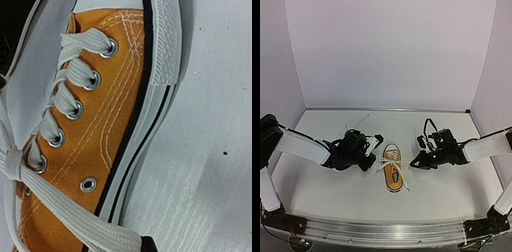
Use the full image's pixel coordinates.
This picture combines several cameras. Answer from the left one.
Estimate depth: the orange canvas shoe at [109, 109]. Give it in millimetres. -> 121 millimetres
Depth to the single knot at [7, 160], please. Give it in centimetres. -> 12.1 centimetres
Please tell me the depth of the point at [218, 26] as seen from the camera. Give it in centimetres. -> 12.8 centimetres
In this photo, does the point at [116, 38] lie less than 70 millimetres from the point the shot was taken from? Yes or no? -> no
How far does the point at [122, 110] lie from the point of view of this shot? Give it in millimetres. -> 122 millimetres
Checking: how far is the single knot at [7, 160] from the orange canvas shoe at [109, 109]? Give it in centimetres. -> 5.8 centimetres
